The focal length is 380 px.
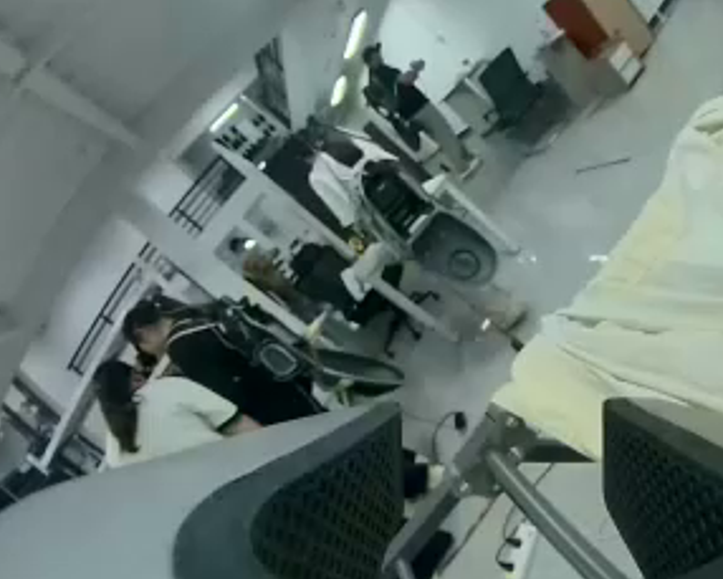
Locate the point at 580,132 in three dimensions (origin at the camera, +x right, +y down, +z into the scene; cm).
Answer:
(189.3, -139.0, 283.3)

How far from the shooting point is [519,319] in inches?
81.31

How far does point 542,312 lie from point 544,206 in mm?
1104

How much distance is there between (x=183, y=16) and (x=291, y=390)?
271.8 centimetres

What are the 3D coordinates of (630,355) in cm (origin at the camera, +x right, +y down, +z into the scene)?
(21.8, 6.5, 27.1)

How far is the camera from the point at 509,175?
3762 millimetres

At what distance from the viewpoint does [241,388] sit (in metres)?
1.63

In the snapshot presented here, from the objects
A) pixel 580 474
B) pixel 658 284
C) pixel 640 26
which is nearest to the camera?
pixel 658 284

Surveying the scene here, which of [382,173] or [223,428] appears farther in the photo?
[382,173]

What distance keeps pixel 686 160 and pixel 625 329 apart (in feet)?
0.82

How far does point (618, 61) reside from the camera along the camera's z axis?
7.765 ft

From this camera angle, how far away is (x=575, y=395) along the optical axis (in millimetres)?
298

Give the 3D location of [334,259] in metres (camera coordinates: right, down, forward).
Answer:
(-0.247, -0.273, 3.646)

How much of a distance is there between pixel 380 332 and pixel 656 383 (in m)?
3.51

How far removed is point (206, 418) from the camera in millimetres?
1389

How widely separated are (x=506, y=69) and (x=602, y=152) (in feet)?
4.69

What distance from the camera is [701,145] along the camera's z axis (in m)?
0.32

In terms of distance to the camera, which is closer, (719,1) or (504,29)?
(719,1)

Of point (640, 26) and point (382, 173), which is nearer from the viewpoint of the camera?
point (382, 173)

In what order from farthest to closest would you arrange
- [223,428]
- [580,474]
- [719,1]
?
[719,1] → [223,428] → [580,474]

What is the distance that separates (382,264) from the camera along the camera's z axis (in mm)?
2528

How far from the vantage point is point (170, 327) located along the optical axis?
1624mm

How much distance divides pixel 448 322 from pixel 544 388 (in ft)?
8.51
